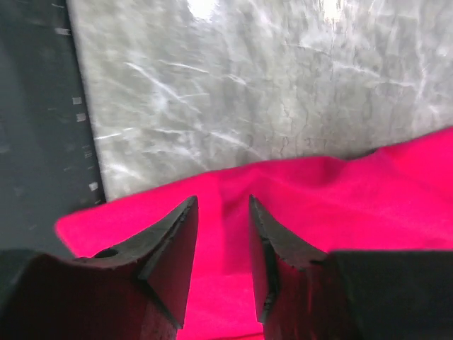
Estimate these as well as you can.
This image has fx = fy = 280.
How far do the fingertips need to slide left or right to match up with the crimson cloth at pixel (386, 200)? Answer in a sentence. Laterally, the crimson cloth at pixel (386, 200) lies away from the gripper tips by 103 millimetres to the right.
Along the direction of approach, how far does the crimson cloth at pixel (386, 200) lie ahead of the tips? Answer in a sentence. Counting only the direction the gripper points, the crimson cloth at pixel (386, 200) is ahead of the jaw tips by 17 millimetres.
